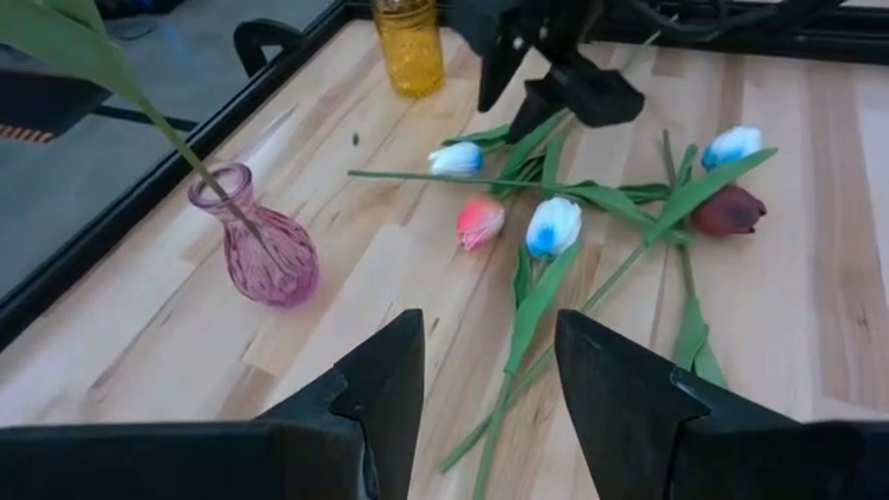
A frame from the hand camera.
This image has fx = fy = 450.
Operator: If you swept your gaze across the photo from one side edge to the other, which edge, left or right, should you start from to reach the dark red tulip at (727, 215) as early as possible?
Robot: Right.
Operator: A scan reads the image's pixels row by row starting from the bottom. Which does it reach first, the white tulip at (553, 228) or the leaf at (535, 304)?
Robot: The leaf.
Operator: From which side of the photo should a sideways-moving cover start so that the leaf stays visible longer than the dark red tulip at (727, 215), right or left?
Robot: Right.
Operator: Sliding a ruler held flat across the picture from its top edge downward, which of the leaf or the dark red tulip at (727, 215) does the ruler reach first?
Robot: The dark red tulip.
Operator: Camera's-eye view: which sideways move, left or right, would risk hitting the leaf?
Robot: Right.
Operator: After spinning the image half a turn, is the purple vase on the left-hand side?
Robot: No.
